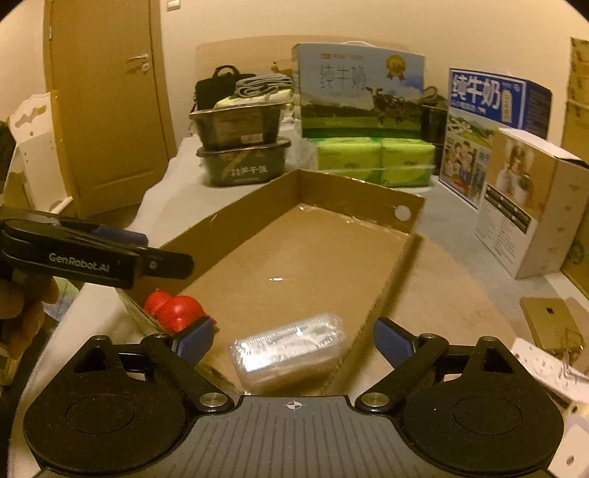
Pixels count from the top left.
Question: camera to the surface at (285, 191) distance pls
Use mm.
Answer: 430 millimetres

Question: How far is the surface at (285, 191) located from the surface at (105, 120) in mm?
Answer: 1678 millimetres

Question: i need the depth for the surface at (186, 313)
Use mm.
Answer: 228 millimetres

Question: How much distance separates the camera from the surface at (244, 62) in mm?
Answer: 1256 millimetres

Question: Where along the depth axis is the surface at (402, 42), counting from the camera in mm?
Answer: 1310 millimetres

